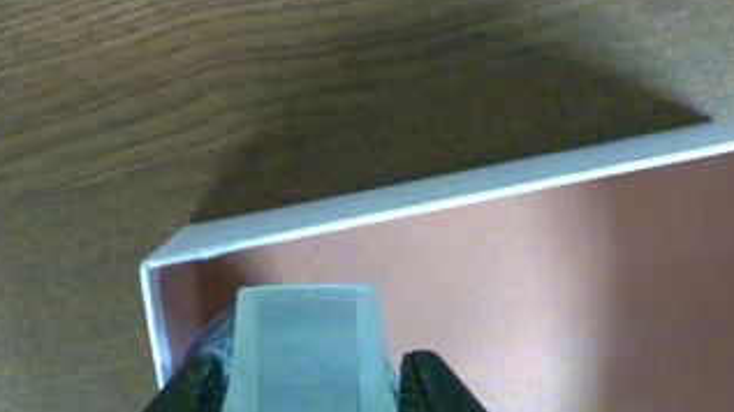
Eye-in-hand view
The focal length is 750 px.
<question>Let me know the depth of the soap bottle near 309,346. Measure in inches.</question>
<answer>3</answer>
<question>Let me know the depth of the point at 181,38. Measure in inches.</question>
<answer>10</answer>
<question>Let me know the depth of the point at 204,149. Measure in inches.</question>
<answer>10</answer>
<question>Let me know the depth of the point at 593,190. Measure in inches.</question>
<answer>11</answer>
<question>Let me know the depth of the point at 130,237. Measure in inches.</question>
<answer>10</answer>
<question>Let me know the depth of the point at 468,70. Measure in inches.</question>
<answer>10</answer>
